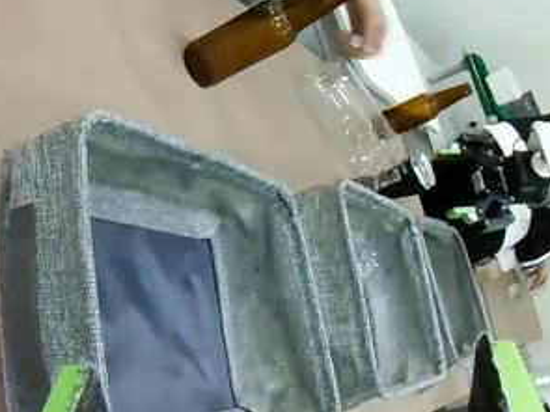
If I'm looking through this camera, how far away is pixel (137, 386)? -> 468 mm from the camera.
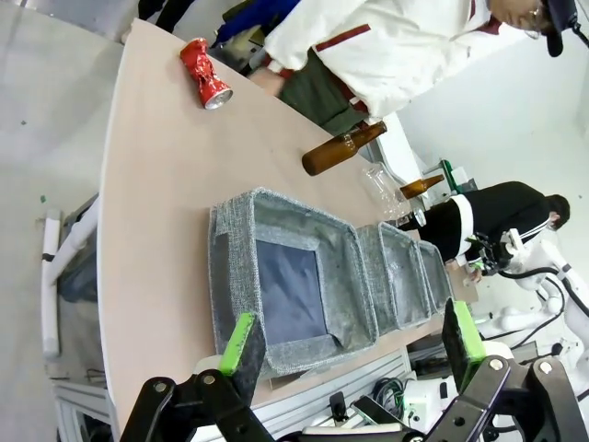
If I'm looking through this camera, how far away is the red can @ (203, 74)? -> 486 mm from the camera.
